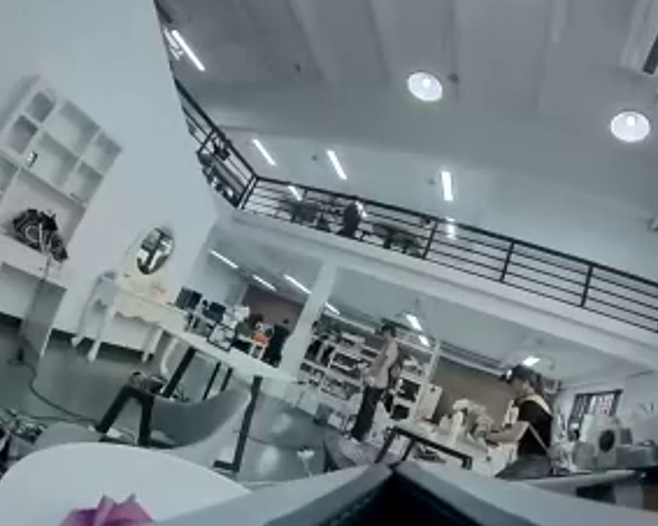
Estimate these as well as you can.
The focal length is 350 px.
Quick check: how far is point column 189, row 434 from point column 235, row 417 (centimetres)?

about 17.5 cm

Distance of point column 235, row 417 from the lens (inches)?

about 40.6 in

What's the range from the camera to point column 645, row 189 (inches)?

about 171.8 in

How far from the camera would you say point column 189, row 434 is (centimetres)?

about 103.7 cm

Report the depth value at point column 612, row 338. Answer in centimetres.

about 394.7 cm

